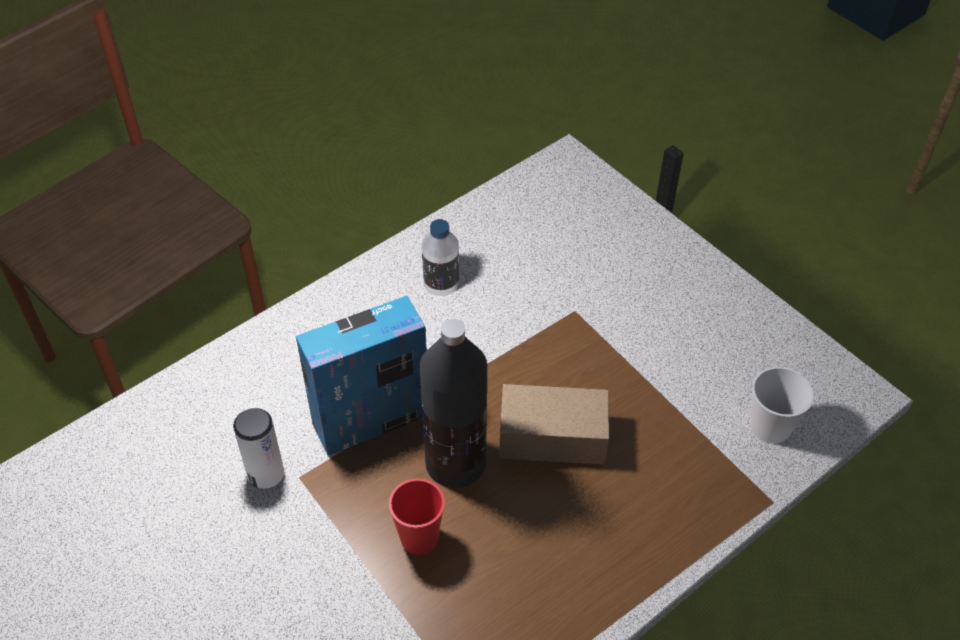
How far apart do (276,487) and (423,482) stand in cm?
23.9

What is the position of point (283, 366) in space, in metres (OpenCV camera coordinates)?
(-0.303, 0.072, 1.787)

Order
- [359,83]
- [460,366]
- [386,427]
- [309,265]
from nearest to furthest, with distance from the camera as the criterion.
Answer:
[460,366]
[386,427]
[309,265]
[359,83]

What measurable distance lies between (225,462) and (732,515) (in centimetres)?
72.7

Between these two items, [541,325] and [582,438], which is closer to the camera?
[582,438]

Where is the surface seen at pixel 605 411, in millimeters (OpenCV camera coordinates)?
(179, 130, 1655)

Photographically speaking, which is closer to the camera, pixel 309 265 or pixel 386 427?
pixel 386 427

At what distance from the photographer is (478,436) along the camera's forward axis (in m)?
1.575

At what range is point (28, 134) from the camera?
2.423 m

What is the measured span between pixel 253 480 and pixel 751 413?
0.722m

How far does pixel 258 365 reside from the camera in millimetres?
1788

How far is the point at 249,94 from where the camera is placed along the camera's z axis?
11.362 feet

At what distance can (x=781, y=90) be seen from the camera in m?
3.489

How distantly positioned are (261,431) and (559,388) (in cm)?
43.0

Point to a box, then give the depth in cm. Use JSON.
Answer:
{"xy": [554, 424], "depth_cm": 164.0}

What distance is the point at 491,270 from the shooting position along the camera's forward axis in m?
1.913

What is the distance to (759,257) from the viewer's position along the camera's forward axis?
306.4 cm

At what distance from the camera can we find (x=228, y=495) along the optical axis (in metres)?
1.644
